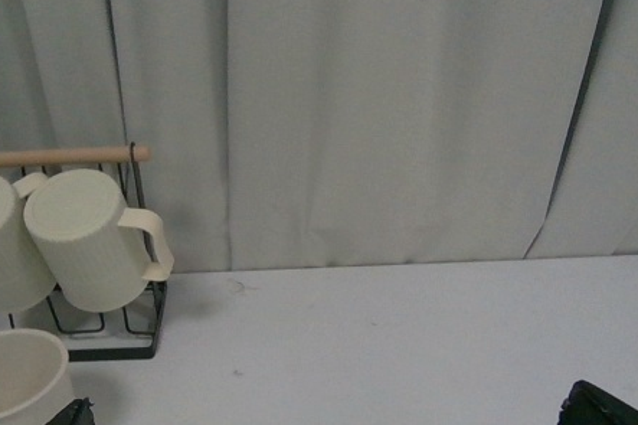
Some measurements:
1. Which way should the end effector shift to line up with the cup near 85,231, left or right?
left
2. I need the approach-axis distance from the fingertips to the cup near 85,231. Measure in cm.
30
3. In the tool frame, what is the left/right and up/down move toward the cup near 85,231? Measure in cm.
13 to the left, 11 down
